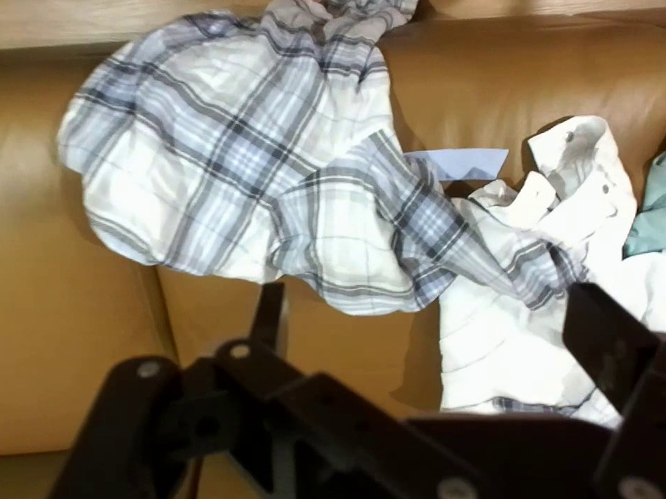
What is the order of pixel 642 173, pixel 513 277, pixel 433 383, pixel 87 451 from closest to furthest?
pixel 87 451
pixel 513 277
pixel 642 173
pixel 433 383

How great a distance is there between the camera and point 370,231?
0.467m

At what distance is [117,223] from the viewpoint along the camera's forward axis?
473mm

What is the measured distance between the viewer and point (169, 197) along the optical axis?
18.60 inches

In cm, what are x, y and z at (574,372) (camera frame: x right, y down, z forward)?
(24.7, 12.7, 52.7)

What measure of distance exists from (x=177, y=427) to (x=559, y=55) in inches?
20.80

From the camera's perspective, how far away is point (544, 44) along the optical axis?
1.702 ft

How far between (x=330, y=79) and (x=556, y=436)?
0.453 m

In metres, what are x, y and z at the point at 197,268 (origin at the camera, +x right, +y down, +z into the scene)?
(-0.132, 0.018, 0.503)

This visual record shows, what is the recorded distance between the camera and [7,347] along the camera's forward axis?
24.46 inches

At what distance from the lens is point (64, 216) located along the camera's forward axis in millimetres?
543

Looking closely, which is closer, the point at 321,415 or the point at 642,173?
the point at 321,415

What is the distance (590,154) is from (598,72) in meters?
0.090

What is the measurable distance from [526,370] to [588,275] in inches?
4.54

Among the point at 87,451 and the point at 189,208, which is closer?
the point at 87,451

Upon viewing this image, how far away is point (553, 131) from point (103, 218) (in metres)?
0.432

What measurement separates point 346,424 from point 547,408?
1.721ft

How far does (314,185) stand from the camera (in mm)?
472

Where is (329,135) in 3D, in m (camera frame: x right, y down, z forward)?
(-0.003, -0.105, 0.474)

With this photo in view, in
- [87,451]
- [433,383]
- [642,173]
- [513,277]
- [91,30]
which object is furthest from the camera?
[91,30]

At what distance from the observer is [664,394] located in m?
0.093

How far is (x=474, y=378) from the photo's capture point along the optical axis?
1.793 feet

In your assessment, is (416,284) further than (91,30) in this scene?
No
